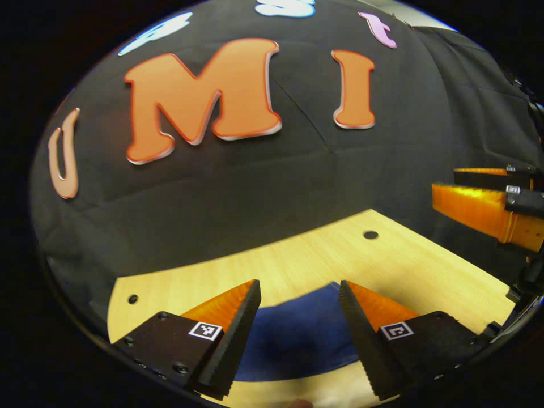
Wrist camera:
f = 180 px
**Question:** From the camera, how far is pixel <229, 136>?
**Answer:** 14.6 inches

**Question:** What's the distance between pixel <423, 127> and pixel <229, 136>?
**Answer:** 21.5 inches

**Question:** Depth to pixel <423, 127>, please.
**Answer:** 13.9 inches

**Question:** How far back from the lens is pixel <181, 144>?
**Answer:** 13.7 inches

**Question:** Find the depth of pixel <228, 314>.
**Answer:** 3.7 inches

**Question:** Give me the range from the camera to pixel <334, 88>.
**Answer:** 14.0 inches

